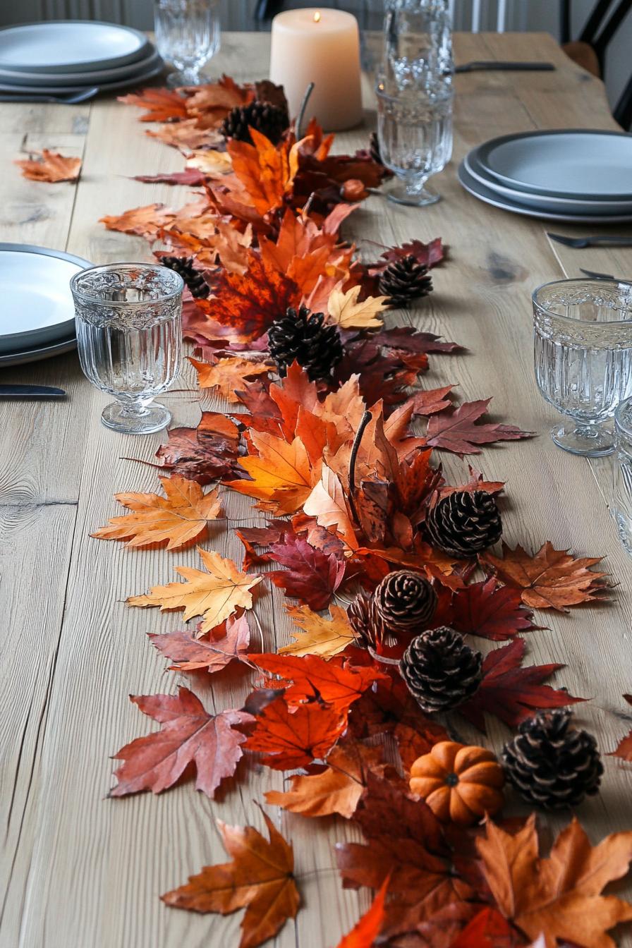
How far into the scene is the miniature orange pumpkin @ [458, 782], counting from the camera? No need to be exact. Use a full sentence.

From the lens, the miniature orange pumpkin @ [458, 782] is about 87 centimetres away.

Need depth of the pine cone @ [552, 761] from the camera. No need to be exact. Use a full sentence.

From the lens, the pine cone @ [552, 761] is about 87 centimetres away.

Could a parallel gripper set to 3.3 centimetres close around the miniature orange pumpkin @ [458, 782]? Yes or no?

No.

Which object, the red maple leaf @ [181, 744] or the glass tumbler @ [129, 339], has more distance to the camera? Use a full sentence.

Comparing the red maple leaf @ [181, 744] with the glass tumbler @ [129, 339], the object at greater depth is the glass tumbler.

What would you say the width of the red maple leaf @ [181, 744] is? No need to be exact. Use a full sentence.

The physical width of the red maple leaf @ [181, 744] comes out to 9 centimetres.

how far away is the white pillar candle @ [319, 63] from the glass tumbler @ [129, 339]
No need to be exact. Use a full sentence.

The Euclidean distance from the glass tumbler @ [129, 339] to the white pillar candle @ [319, 63] measures 79 centimetres.

